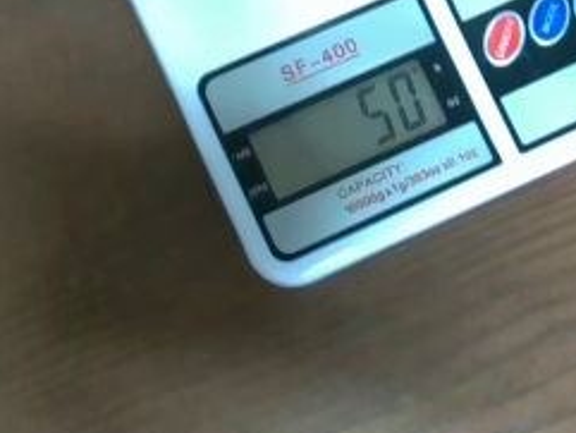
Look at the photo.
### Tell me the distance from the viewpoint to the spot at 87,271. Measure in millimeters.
Approx. 223 mm

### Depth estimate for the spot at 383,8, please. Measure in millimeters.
Approx. 217 mm

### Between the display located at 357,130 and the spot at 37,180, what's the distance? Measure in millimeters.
Approx. 94 mm

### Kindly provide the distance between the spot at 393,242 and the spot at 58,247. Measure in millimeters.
Approx. 95 mm

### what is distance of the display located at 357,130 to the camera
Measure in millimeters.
Approx. 212 mm

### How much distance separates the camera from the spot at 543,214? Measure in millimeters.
Approx. 223 mm

